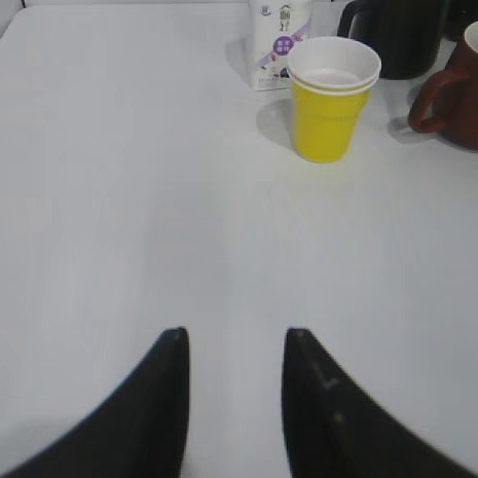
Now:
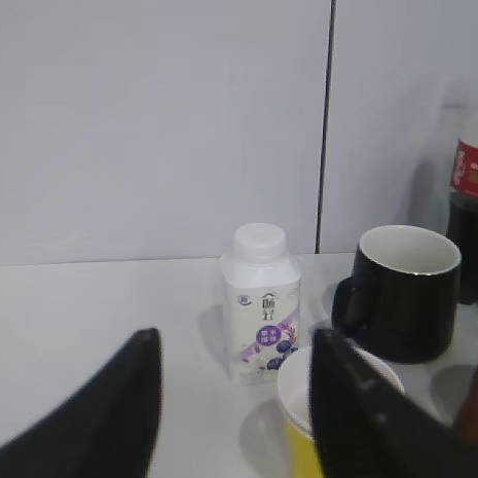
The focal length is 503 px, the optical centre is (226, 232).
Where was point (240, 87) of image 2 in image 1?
out of view
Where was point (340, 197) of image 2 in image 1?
out of view
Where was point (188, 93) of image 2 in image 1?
out of view
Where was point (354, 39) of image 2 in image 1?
out of view
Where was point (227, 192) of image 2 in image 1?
out of view
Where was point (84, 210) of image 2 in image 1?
out of view
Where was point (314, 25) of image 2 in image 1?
out of view
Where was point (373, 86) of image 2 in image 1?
out of view
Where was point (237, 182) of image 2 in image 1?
out of view
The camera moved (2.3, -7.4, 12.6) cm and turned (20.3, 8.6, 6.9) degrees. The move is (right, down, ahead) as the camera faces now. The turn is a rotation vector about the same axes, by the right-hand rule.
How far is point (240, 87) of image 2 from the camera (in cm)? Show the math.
Match in image 1: out of view, so can't triangulate
Estimated depth ≈ 54.5 cm
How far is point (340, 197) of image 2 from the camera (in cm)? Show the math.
Match in image 1: out of view, so can't triangulate
Estimated depth ≈ 60.5 cm
